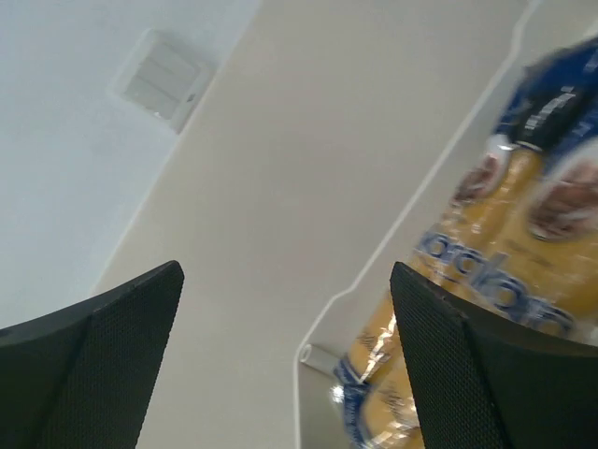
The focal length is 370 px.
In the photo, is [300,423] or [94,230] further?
[94,230]

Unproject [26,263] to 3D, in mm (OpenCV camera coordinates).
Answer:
(-309, 40, 411)

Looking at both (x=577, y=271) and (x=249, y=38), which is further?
(x=249, y=38)

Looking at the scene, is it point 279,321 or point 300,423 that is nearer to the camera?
point 300,423

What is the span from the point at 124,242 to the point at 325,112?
256 mm

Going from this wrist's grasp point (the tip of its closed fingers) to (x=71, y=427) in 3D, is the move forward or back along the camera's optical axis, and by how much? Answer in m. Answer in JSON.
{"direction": "back", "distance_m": 0.070}

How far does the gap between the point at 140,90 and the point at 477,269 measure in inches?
15.50

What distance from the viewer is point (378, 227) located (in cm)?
42.1

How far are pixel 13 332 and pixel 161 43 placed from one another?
0.421m

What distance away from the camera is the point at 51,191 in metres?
0.412

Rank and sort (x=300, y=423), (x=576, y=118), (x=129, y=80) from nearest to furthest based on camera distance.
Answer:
1. (x=576, y=118)
2. (x=300, y=423)
3. (x=129, y=80)

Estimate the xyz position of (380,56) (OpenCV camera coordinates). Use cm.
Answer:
(9.4, -19.6, 41.8)

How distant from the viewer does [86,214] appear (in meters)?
0.417

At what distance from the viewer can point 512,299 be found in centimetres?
16.1

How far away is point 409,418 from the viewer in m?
0.183

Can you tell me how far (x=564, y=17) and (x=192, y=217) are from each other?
35.2 cm

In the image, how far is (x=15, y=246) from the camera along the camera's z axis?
41.0 centimetres

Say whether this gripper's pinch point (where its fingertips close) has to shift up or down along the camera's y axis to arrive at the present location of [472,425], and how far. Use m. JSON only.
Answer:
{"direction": "down", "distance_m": 0.025}

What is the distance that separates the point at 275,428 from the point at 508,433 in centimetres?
38.5

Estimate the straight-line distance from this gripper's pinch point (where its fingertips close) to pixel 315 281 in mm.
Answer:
261

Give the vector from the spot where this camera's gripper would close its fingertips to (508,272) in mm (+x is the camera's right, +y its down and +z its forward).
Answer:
(104, 4, 20)

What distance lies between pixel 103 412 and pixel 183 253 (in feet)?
0.993

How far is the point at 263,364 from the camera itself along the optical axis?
0.395 meters

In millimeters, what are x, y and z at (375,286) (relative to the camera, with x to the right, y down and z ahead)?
(66, 51, 316)

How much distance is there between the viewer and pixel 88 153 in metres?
0.414

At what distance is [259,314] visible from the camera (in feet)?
1.290

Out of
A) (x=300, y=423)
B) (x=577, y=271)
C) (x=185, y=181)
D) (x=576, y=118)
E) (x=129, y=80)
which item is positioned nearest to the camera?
(x=577, y=271)
